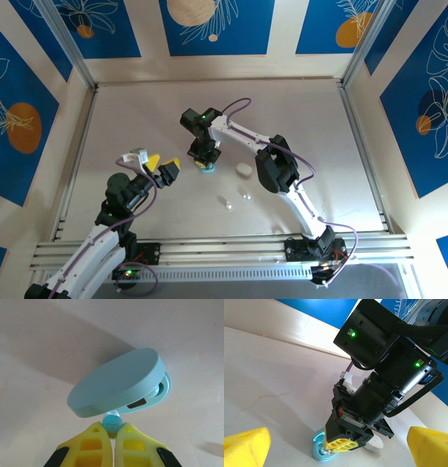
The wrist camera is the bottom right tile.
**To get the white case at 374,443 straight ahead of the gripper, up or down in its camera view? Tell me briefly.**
Needs to go down.

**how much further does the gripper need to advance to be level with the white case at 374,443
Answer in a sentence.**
That'd be 17.3 cm.

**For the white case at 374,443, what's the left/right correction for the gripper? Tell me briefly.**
For the white case at 374,443: 9.4 cm to the right.

